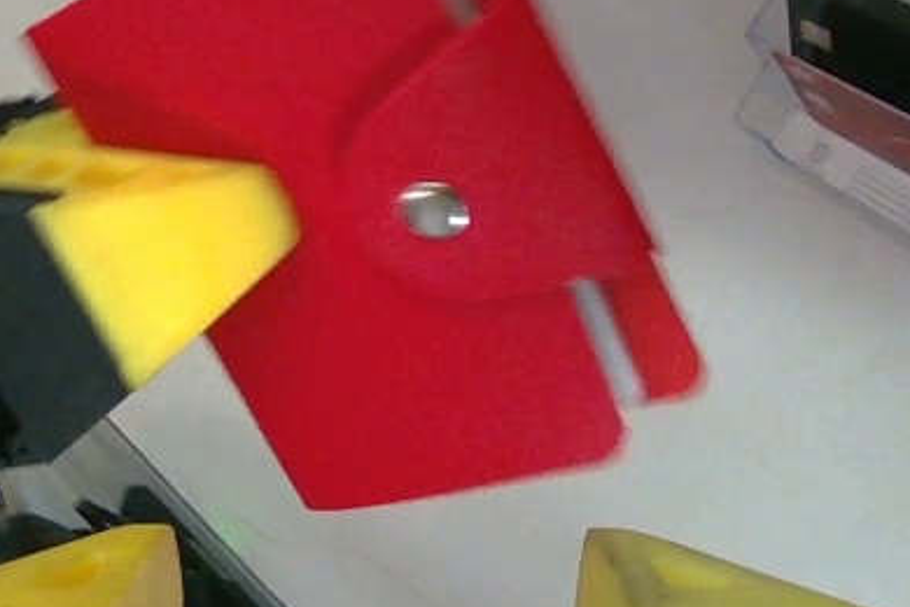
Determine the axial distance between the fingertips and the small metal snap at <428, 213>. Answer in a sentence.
Looking down the gripper's axis, the fingertips are behind the small metal snap at <428, 213> by 6.4 centimetres.

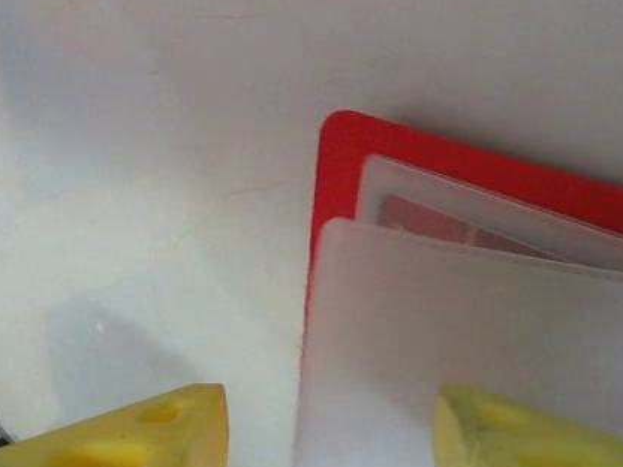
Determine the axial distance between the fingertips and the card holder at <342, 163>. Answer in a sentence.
Looking down the gripper's axis, the fingertips are behind the card holder at <342, 163> by 5.2 centimetres.

